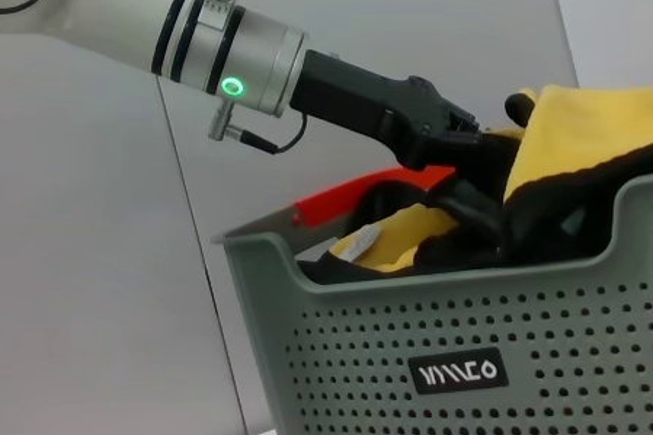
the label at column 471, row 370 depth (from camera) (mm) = 481
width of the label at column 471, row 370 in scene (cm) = 2.2
